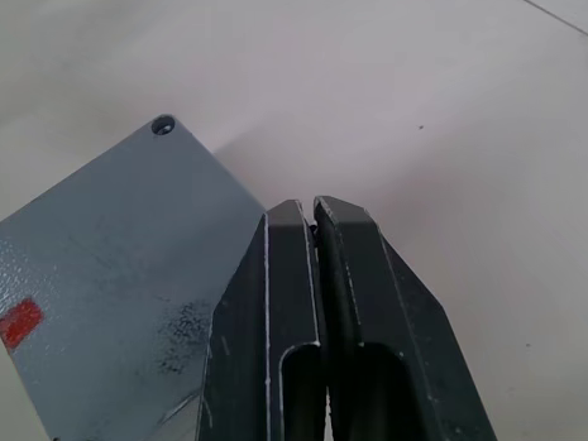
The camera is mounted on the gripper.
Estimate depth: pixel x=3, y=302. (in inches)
around 5.0 inches
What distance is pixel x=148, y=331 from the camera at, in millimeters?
around 117 millimeters
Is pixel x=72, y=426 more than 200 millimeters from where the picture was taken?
no
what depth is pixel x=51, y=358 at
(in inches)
around 4.6 inches
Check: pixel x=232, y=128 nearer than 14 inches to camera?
yes
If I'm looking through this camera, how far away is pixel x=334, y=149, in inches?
around 8.0 inches
